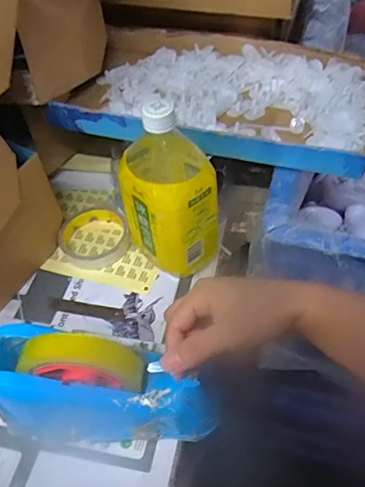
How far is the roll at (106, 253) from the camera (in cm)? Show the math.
Edges: (58, 239), (129, 239)
True span ≈ 8.8 cm
Apparent span = 129 - 58 = 71 px
Focal length ≈ 450 px
Depth = focal length · true span / apparent span = 450 · 8.8 / 71 = 55.8 cm
